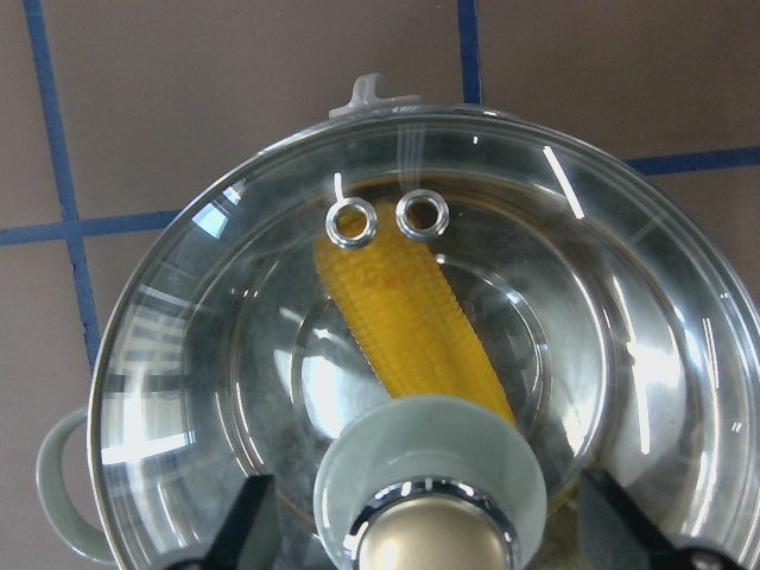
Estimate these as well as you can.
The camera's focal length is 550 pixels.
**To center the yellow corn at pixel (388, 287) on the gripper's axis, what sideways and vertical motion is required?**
left 1.0 cm and up 5.1 cm

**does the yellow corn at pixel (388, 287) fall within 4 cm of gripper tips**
nope

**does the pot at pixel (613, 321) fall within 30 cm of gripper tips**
yep

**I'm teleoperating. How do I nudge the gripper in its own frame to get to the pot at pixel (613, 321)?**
right 9.5 cm, up 3.3 cm and forward 10.0 cm

